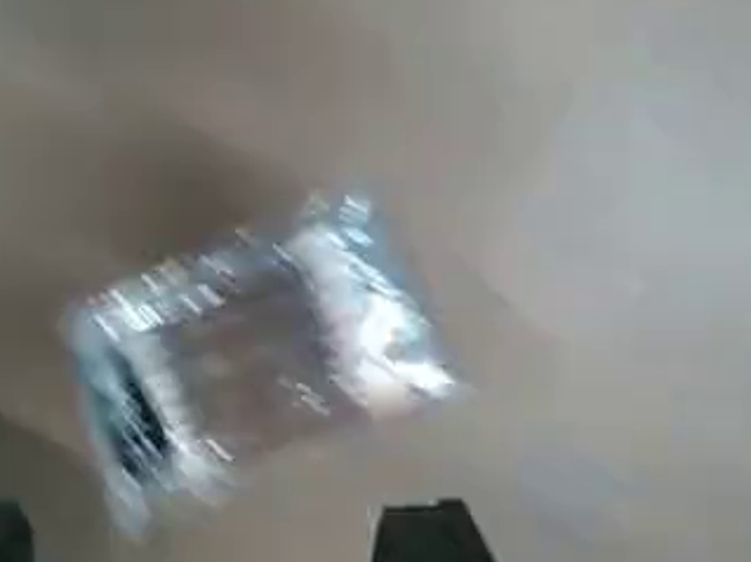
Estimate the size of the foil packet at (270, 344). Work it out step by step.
True size ≈ 11.4 cm
Opposite edges: (88, 426), (406, 284)
Size in pixels = sqrt((406 - 88)^2 + (426 - 284)^2) = 348 px
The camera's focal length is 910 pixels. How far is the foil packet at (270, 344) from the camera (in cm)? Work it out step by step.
Depth = focal length * true size / size in pixels = 910 * 11.4 / 348 = 29.8 cm
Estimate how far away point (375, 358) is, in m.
0.285
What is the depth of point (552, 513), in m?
0.289
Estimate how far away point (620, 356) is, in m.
0.276
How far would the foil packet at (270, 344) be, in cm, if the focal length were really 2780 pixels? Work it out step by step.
Depth = focal length * true size / size in pixels = 2780 * 11.4 / 348 = 91.1 cm
